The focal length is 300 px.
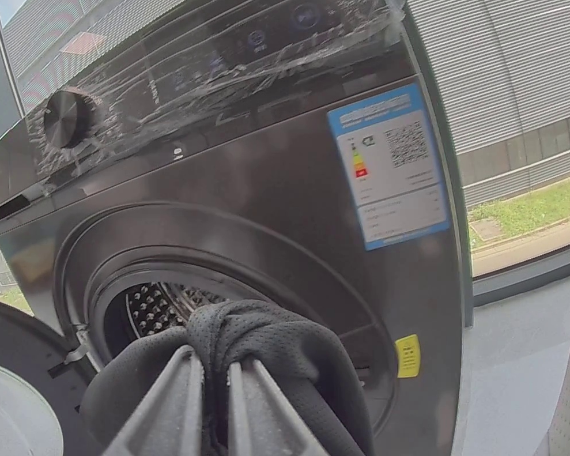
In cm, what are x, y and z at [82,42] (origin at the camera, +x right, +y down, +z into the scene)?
(-74.0, -70.4, 82.2)

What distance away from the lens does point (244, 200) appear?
0.24 meters

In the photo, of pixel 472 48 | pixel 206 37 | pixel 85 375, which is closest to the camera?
pixel 206 37

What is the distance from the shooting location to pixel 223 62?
19.1cm

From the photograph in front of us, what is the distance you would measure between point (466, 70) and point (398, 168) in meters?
0.70

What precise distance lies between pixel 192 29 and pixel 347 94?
12.7 centimetres

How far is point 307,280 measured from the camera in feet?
0.87

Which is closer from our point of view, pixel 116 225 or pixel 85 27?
pixel 116 225

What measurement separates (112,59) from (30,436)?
503 millimetres

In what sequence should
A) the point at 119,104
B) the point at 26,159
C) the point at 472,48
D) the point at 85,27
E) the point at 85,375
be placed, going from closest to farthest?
the point at 119,104 → the point at 26,159 → the point at 85,375 → the point at 472,48 → the point at 85,27

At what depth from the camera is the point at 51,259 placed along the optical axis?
316 millimetres

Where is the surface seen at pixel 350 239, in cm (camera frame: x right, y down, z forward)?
(5.1, 0.9, 23.9)

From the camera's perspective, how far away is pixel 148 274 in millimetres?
292

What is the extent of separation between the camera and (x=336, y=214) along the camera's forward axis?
232mm

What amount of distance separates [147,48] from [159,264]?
0.681ft

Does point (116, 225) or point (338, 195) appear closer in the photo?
point (338, 195)

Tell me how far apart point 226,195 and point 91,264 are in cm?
21.1

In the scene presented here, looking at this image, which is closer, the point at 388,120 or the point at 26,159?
the point at 388,120

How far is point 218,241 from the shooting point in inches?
10.49

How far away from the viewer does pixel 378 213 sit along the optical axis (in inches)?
8.93

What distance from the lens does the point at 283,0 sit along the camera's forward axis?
173mm

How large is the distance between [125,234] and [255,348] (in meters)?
0.26

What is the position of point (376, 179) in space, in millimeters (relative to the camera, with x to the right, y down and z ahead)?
(66, -34, 217)
